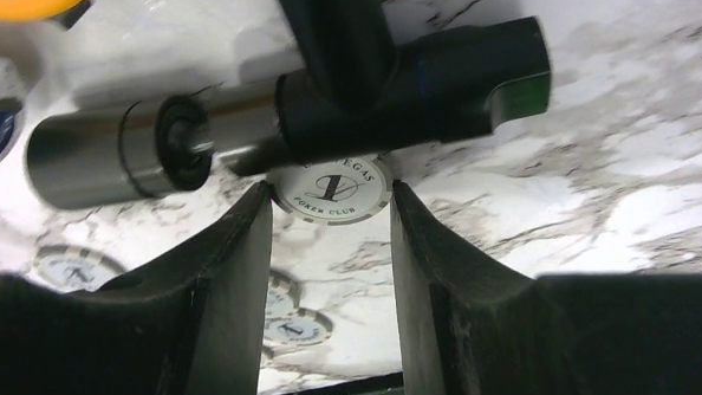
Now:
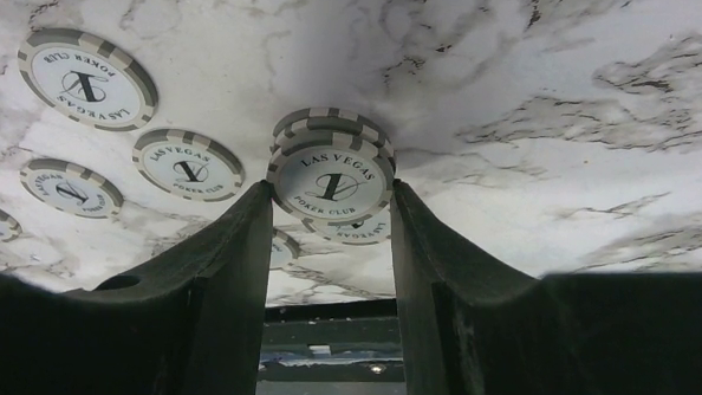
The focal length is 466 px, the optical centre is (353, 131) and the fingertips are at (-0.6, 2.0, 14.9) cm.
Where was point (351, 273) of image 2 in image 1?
[321, 363]
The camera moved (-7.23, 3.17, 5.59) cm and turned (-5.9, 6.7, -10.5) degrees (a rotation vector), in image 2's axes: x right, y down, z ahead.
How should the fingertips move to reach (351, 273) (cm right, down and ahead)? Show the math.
Same point in image 1: (321, 363)
Lens distortion: small
With the camera's turn undone = (321, 363) rotated by (5.9, -6.7, 10.5) degrees = (232, 296)
Shift in x = 232 - 351 = -119 px
Pixels from centre = 232 - 353 = -121 px
Depth = (focal length × move right - pixels from centre × move ahead) / shift = (466 × (-7.23) - (-121) × 5.59) / (-119) = (-3369.18 - (-676.39)) / (-119) = -2692.79 / (-119) = 22.6 cm
Right of the camera = (x - centre x) × depth / focal length = (351 - 353) × 22.6 / 466 = -0.1 cm
Down from the camera = (y - centre y) × depth / focal length = (273 - 131) × 22.6 / 466 = 6.9 cm
From the fingertips = (right, down, depth) - fingertips = (-0.1, 6.9, 22.6) - (-0.6, 2.0, 14.9) = (0.5, 4.9, 7.7) cm
Between the fingers? no
